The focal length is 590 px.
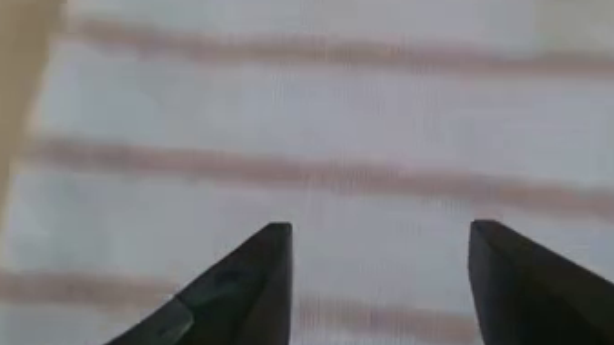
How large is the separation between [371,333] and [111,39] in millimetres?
109

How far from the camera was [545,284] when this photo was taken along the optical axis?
7.8cm

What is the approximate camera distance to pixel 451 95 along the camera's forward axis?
15.1cm

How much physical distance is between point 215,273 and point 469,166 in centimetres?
8.5

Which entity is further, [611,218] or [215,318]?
[611,218]

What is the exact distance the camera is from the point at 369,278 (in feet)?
0.477

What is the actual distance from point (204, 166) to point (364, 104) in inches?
1.79

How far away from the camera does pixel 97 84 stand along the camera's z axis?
0.552 ft

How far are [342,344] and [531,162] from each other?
0.064m

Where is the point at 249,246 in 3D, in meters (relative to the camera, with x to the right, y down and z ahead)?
(-0.009, 0.011, 0.093)

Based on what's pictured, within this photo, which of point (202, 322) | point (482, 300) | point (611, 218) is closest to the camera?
point (202, 322)

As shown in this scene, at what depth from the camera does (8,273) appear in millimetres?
161

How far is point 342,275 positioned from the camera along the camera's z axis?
0.481ft

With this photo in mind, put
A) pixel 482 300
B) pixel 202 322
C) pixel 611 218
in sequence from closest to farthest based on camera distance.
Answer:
1. pixel 202 322
2. pixel 482 300
3. pixel 611 218

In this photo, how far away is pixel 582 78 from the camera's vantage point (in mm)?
146

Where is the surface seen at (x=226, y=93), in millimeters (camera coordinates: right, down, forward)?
(-22, -22, 161)

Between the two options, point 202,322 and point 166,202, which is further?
point 166,202

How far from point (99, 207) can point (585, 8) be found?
0.457ft

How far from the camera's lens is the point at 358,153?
152 millimetres

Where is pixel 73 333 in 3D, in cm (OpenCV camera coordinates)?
(-6.0, 4.1, 15.5)

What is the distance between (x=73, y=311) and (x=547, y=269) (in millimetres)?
122

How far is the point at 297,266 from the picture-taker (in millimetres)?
149

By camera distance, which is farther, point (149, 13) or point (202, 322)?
point (149, 13)
